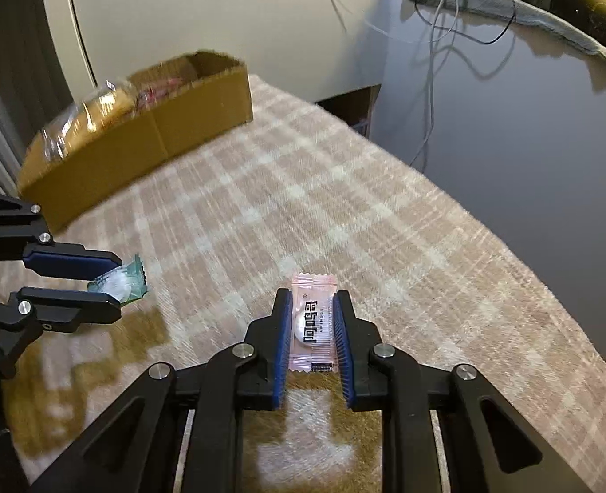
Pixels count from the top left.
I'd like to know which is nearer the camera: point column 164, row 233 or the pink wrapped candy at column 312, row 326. pink wrapped candy at column 312, row 326
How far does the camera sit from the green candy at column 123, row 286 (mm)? 108
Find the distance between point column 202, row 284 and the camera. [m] 0.156
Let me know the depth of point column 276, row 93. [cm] 29.7
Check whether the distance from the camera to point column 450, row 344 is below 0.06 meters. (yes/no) No.
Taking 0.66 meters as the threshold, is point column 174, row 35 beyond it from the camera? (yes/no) No.
